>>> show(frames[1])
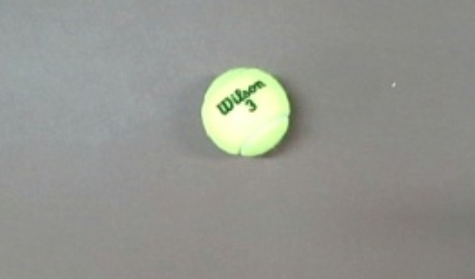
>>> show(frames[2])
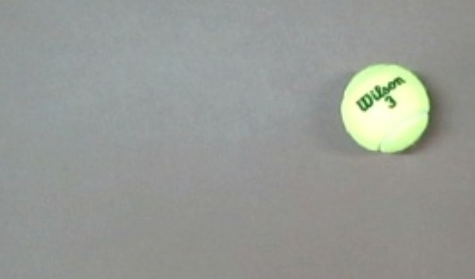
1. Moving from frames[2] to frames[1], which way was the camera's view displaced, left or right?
right
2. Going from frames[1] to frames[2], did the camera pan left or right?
left
